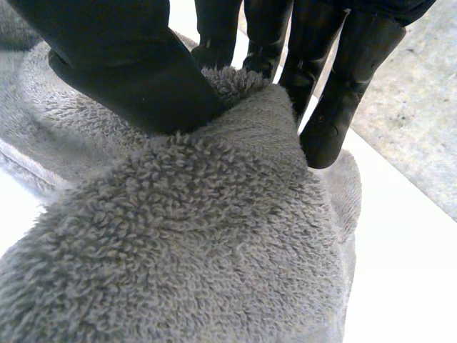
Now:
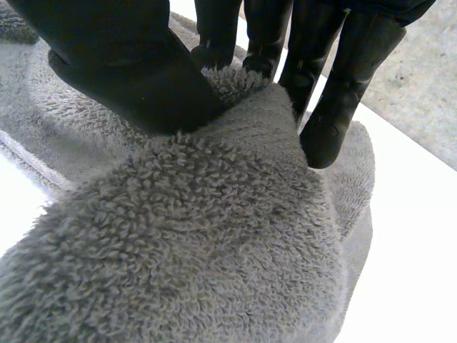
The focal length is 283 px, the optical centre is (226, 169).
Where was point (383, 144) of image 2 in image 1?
[379, 184]
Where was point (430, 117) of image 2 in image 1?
[429, 160]
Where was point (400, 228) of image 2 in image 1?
[388, 277]
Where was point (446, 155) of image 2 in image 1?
[442, 200]
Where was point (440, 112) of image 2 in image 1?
[439, 157]
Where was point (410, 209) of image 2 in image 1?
[401, 256]
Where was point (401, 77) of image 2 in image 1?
[403, 117]
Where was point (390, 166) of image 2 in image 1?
[384, 208]
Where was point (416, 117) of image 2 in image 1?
[415, 159]
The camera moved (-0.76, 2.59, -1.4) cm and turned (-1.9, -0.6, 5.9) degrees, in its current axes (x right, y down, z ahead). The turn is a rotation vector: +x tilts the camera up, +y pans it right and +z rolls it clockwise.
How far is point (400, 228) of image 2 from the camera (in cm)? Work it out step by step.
In image 1: (388, 277)
Lens distortion: small
With the camera's turn undone = (388, 277) rotated by (1.9, 0.6, -5.9) degrees = (400, 250)
Disparity in y = 250 − 228 = 22 px
Pixels from centre = 250 − 169 = 81 px
Depth = (focal length × move down − pixels from centre × move ahead) / disparity = (283 × 2.59 − 81 × (-1.4)) / 22 = (732.97 − (-113.4)) / 22 = 846.37 / 22 = 38.5 cm
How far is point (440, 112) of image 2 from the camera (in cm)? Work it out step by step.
In image 1: (439, 157)
Lens distortion: small
With the camera's turn undone = (439, 157) rotated by (1.9, 0.6, -5.9) degrees = (441, 125)
Disparity in y = 125 − 112 = 13 px
Pixels from centre = 125 − 169 = -44 px
Depth = (focal length × move down − pixels from centre × move ahead) / disparity = (283 × 2.59 − (-44) × (-1.4)) / 13 = (732.97 − 61.6) / 13 = 671.37 / 13 = 51.6 cm
